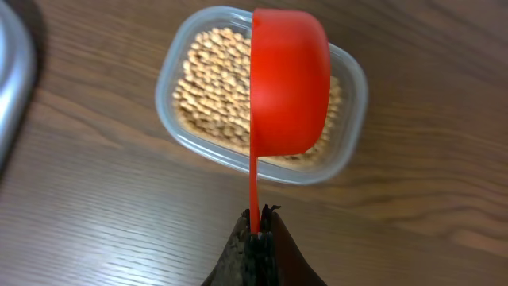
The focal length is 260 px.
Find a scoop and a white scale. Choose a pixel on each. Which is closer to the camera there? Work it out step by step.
Scoop: at (290, 52), depth ≈ 8.9 cm
White scale: at (17, 47), depth ≈ 22.9 cm
Comparison: 8.9 < 22.9
Answer: scoop
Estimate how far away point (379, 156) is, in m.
0.288
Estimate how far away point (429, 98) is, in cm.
30.0
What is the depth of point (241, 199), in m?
0.267
